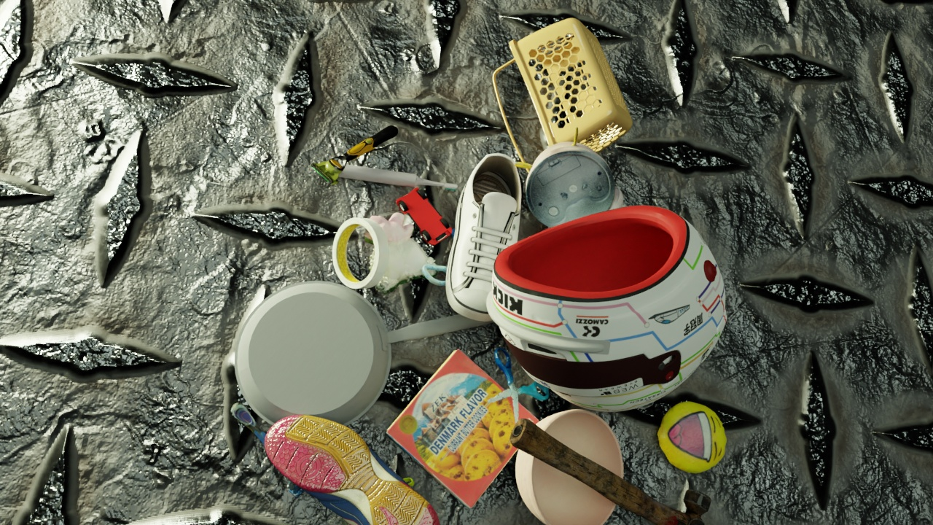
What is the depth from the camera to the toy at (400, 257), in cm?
91.4
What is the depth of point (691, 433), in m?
0.893
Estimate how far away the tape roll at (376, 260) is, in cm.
88.4
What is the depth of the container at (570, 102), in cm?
98.2
